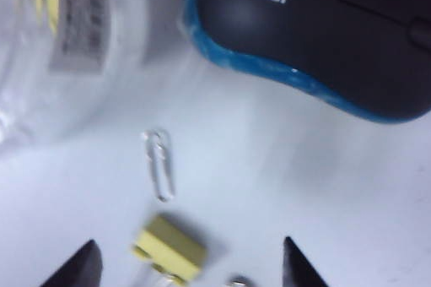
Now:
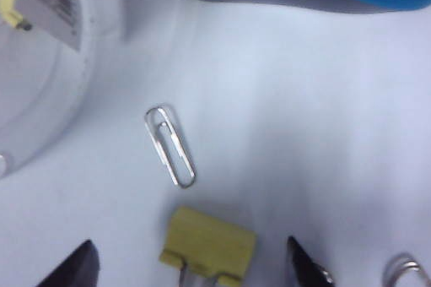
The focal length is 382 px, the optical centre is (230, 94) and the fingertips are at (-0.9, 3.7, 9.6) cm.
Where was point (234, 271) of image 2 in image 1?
[183, 276]
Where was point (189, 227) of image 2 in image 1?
[158, 233]
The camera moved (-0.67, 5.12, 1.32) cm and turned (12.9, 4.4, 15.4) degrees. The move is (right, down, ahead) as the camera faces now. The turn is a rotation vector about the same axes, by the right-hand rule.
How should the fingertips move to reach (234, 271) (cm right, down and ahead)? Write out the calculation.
In image 1: (183, 276)
Lens distortion: small
Corrected for the turn = (183, 276) rotated by (-12.9, -4.4, -15.4) degrees = (215, 409)
Shift in y = 409 - 271 = 138 px
Pixels from centre = 409 - 94 = 315 px
Depth = (focal length × move down - pixels from centre × move ahead) / shift = (382 × 5.12 - 315 × 1.32) / 138 = (1955.84 - 415.8) / 138 = 1540.04 / 138 = 11.2 cm
Right of the camera = (x - centre x) × depth / focal length = (234 - 230) × 11.2 / 382 = 0.1 cm
Down from the camera = (y - centre y) × depth / focal length = (271 - 94) × 11.2 / 382 = 5.2 cm
Offset = (right, down, depth) - fingertips = (0.1, 5.2, 11.2) - (-0.9, 3.7, 9.6) = (1.0, 1.5, 1.6) cm
Between the fingers? no
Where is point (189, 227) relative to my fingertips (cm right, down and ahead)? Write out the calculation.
In image 1: (158, 233)
Lens distortion: small
Corrected for the turn = (158, 233) rotated by (-12.9, -4.4, -15.4) degrees = (174, 365)
Shift in y = 365 - 227 = 138 px
Pixels from centre = 365 - 94 = 271 px
Depth = (focal length × move down - pixels from centre × move ahead) / shift = (382 × 5.12 - 271 × 1.32) / 138 = (1955.84 - 357.72) / 138 = 1598.12 / 138 = 11.6 cm
Right of the camera = (x - centre x) × depth / focal length = (189 - 230) × 11.6 / 382 = -1.2 cm
Down from the camera = (y - centre y) × depth / focal length = (227 - 94) × 11.6 / 382 = 4.0 cm
Offset = (right, down, depth) - fingertips = (-1.2, 4.0, 11.6) - (-0.9, 3.7, 9.6) = (-0.3, 0.3, 2.0) cm
Between the fingers? no
